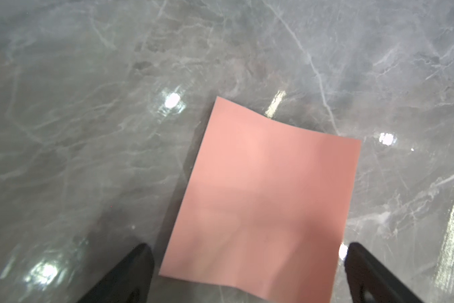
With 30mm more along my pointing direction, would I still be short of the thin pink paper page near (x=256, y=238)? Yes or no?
No.
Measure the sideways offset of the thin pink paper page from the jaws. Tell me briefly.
Probably 3mm to the right.
